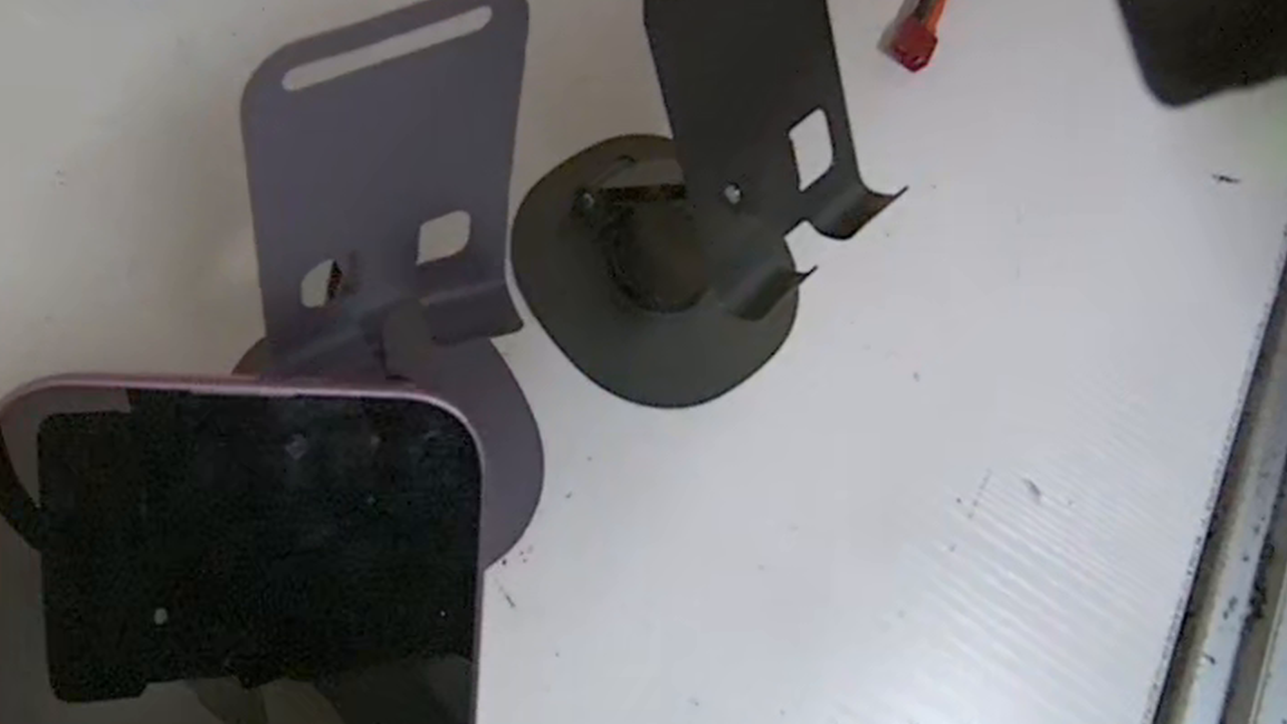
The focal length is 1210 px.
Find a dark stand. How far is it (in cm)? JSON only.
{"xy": [650, 232], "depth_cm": 35.0}
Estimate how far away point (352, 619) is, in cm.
17.5
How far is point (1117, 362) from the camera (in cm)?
36.7
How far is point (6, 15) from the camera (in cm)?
35.4
